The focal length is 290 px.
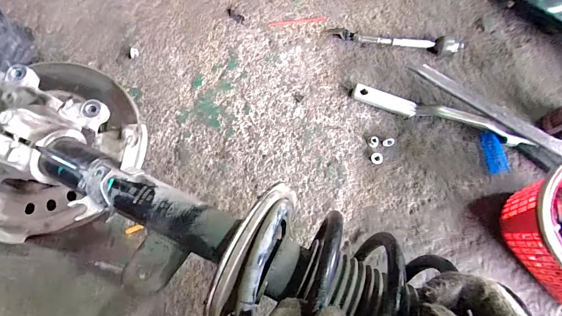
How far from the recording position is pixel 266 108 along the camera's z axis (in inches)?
21.80

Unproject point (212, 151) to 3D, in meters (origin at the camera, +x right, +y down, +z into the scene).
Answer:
(-0.126, -0.012, 0.535)

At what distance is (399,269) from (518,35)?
0.623 metres

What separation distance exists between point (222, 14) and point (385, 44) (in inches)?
13.38

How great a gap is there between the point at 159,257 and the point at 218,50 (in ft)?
1.428

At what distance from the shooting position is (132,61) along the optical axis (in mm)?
575

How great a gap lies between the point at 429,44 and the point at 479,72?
11.5cm

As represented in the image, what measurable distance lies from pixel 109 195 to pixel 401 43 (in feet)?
1.884

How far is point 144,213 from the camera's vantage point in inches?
11.31

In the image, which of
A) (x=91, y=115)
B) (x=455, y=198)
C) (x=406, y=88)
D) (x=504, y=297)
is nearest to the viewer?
(x=504, y=297)

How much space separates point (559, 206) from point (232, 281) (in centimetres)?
56.3

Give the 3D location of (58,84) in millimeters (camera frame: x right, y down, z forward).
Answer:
(-382, -127, 502)

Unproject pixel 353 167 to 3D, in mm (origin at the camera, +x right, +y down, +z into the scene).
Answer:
(132, 17, 532)

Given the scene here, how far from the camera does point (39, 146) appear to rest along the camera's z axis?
29.8cm

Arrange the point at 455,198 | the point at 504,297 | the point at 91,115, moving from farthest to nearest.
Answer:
the point at 455,198 → the point at 91,115 → the point at 504,297

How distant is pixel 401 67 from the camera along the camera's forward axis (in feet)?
1.916

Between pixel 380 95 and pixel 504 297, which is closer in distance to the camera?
pixel 504 297

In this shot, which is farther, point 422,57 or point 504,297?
point 422,57

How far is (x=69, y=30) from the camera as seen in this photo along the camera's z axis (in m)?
0.598

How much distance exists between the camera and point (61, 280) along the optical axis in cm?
47.5

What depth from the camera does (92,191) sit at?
0.291 meters

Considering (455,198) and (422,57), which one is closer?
(455,198)

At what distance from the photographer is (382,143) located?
21.15 inches
